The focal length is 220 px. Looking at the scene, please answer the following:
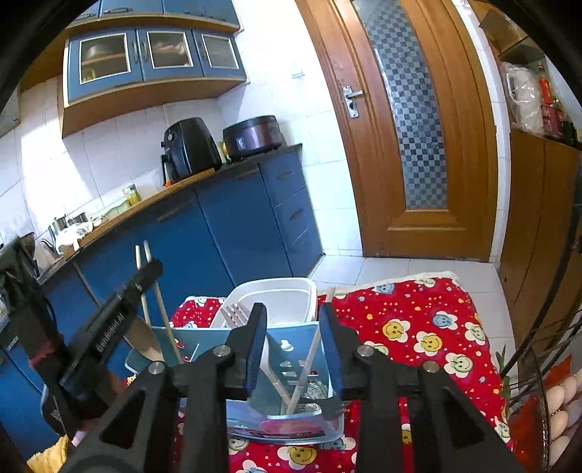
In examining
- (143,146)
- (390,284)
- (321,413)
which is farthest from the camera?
(143,146)

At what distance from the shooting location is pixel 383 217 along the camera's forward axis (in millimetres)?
1205

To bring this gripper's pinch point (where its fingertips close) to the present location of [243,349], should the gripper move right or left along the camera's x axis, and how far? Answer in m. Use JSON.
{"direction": "left", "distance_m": 0.021}

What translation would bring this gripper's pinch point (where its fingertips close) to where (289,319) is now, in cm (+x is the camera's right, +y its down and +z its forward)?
(-0.5, 6.6, 20.3)

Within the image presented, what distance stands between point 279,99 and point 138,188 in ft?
3.108

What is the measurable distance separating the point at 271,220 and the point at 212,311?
0.716 m

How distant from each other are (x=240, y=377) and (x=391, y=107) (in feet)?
3.989

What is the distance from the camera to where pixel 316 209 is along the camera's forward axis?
56.26 inches

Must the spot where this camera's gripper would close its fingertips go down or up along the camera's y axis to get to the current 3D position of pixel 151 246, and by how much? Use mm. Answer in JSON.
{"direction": "up", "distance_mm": 57}

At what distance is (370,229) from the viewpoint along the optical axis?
4.240 ft

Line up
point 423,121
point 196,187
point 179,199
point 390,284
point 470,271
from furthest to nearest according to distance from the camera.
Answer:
point 470,271, point 423,121, point 196,187, point 179,199, point 390,284

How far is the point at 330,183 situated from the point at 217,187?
73.8 cm

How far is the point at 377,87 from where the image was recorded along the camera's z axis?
2.705 feet

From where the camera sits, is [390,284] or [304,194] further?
[304,194]

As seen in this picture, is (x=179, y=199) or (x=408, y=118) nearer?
(x=179, y=199)

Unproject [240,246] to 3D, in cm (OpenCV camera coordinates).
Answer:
(-21.2, -2.5, 90.8)

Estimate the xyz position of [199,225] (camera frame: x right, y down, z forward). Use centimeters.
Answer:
(-32.0, -9.6, 72.8)

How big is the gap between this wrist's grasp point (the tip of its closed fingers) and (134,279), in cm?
13.9

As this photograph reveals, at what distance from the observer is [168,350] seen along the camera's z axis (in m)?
0.202

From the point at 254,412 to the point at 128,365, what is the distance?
5.35 inches

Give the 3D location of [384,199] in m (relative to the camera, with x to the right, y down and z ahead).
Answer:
(0.516, -0.300, 1.147)

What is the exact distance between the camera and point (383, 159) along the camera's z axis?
40.58 inches

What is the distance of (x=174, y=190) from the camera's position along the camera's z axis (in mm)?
613

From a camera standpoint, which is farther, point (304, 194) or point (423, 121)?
point (304, 194)

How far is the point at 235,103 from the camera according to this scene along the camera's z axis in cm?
123.5

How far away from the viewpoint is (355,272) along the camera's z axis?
1332 mm

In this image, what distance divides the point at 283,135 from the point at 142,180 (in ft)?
2.826
